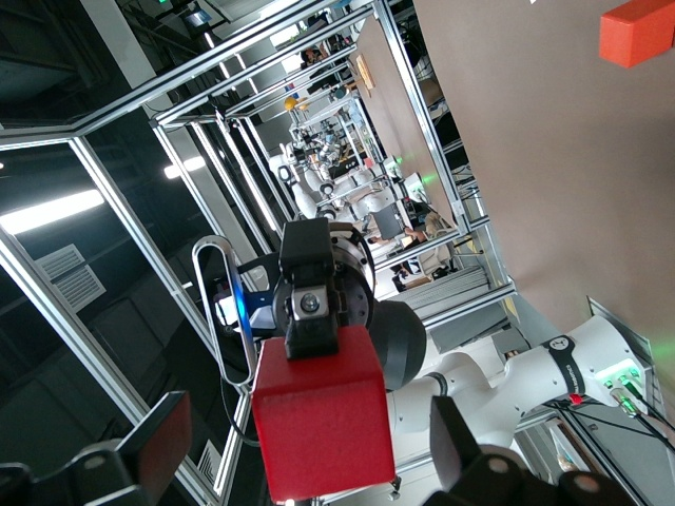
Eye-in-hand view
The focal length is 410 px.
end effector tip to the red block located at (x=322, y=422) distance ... 0.8 centimetres
